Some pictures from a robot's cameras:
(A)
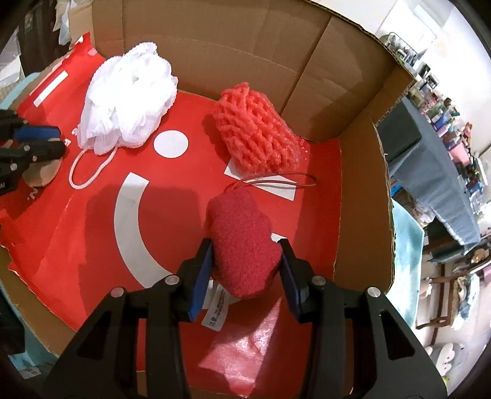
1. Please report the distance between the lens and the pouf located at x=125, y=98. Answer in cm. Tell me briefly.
Looks like 10.1 cm.
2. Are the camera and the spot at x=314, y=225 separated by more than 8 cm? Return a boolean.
True
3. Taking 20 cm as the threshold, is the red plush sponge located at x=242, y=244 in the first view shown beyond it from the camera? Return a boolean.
False
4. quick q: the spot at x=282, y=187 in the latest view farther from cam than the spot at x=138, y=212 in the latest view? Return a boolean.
True
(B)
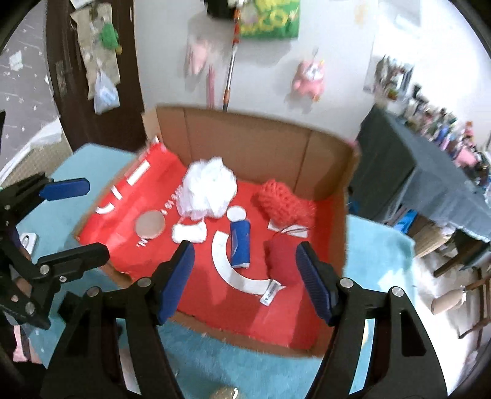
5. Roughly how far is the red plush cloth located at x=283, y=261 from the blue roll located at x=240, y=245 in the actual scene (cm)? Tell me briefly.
About 6.2 cm.
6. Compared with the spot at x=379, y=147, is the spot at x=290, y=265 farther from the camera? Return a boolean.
False
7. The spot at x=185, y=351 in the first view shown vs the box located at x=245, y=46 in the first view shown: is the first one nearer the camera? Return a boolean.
True
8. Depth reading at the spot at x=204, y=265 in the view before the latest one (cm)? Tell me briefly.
I'd estimate 8.8 cm.
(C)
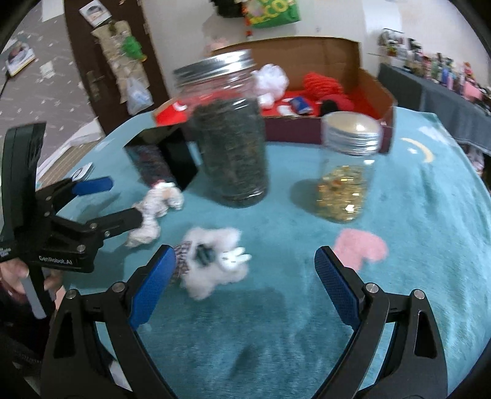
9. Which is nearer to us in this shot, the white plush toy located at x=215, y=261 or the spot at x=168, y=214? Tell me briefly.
The white plush toy located at x=215, y=261 is in front.
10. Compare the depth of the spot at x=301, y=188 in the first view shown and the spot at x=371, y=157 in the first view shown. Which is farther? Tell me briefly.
That's the spot at x=301, y=188 in the first view shown.
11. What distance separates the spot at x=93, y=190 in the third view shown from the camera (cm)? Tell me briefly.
18.2 cm from the camera.
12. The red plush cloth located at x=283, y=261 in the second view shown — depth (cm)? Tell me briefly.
I'd say 23.0 cm.
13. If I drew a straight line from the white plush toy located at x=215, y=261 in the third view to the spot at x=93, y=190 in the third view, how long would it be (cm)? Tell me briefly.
Best guess: 18.6 cm.
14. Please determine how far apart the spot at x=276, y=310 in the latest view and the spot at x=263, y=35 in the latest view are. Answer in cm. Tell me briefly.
That's roughly 146.8 cm.
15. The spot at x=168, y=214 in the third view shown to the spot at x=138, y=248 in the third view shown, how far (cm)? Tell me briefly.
It comes to 4.7 cm.
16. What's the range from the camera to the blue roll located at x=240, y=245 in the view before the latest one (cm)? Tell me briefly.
The depth is 25.4 cm.
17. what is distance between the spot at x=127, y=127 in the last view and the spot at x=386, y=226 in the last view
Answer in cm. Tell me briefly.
68.0 cm or so.
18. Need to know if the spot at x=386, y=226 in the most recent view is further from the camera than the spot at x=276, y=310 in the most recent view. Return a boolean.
True
